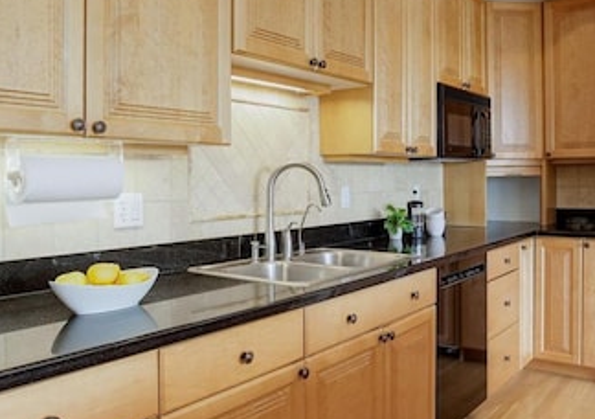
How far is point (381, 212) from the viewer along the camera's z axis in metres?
3.18

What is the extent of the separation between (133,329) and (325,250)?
145 cm

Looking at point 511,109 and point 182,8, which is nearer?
point 182,8

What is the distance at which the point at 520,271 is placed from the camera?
3287 mm

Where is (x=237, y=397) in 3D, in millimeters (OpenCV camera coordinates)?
(-146, 461, 1443)

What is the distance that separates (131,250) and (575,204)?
9.91 ft

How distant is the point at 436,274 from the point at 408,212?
96 cm

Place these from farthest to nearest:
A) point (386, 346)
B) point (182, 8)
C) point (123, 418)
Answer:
point (386, 346), point (182, 8), point (123, 418)

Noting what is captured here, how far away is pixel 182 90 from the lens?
5.42ft

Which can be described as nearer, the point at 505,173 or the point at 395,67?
the point at 395,67

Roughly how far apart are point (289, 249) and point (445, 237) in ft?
3.63

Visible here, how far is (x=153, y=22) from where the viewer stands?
156 centimetres

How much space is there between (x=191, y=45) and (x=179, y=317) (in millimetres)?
774

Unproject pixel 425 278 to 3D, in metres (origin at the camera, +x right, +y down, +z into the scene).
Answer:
(0.50, 0.27, 2.28)

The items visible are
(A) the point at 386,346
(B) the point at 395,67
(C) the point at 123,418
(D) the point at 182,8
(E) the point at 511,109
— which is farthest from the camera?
(E) the point at 511,109

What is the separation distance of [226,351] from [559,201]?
3.09 meters

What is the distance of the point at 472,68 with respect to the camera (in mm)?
3347

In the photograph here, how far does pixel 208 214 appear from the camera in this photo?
2.17 m

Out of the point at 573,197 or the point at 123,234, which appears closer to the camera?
the point at 123,234

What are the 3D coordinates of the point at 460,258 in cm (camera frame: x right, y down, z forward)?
(70, 21, 253)

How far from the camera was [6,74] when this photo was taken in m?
1.27

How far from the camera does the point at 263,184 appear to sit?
243 centimetres

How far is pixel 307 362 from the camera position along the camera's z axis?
1671 mm
